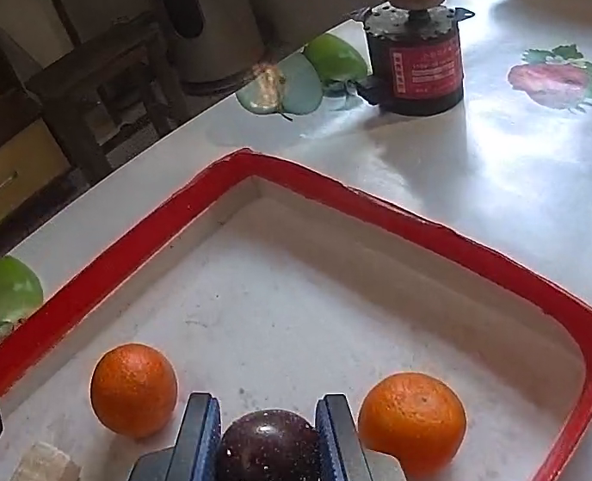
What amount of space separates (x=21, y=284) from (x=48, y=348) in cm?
6.0

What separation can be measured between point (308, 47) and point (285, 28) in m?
1.89

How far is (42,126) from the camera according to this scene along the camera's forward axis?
5.120ft

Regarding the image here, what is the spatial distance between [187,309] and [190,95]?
1.93m

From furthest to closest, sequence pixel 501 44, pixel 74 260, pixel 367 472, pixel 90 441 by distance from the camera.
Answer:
pixel 501 44, pixel 74 260, pixel 90 441, pixel 367 472

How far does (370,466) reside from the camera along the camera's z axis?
9.2 centimetres

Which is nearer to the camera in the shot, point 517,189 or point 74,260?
point 517,189

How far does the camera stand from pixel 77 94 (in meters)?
1.34

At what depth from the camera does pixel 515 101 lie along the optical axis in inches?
12.17

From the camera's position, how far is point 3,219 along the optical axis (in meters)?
1.56

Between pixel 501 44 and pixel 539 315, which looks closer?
pixel 539 315

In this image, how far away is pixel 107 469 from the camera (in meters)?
0.19

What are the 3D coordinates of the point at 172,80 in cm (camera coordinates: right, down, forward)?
(-36.6, -48.6, 151.9)

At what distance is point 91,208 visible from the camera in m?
0.29

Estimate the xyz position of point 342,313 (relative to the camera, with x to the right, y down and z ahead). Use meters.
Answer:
(0.020, 0.031, 0.223)

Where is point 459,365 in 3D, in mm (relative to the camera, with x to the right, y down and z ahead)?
(64, 47, 195)

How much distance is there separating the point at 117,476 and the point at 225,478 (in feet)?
0.36

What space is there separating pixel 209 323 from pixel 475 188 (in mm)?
150

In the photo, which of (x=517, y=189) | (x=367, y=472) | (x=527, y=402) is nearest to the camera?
(x=367, y=472)

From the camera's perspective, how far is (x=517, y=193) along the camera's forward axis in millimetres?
254

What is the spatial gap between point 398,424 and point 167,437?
9.7cm

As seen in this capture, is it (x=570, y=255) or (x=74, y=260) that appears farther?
(x=74, y=260)

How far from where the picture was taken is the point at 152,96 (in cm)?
171.3
